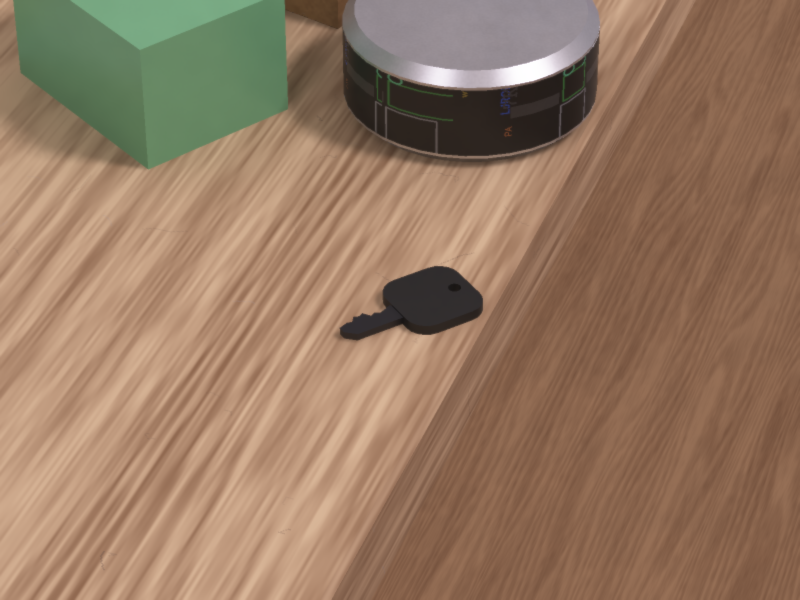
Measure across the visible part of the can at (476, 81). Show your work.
True span ≈ 8.3 cm
Edge pixels: (343, 81), (596, 81)
Apparent span = 596 − 343 = 253 px
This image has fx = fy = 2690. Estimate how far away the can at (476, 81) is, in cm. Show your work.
Distance = focal length × true span ÷ apparent span = 2690 × 8.3 ÷ 253 = 88.2 cm
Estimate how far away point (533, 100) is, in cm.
86.3
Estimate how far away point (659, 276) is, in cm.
233.3
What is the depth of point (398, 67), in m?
0.862
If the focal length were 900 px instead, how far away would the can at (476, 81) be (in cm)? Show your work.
Distance = focal length × true span ÷ apparent span = 900 × 8.3 ÷ 253 = 29.5 cm
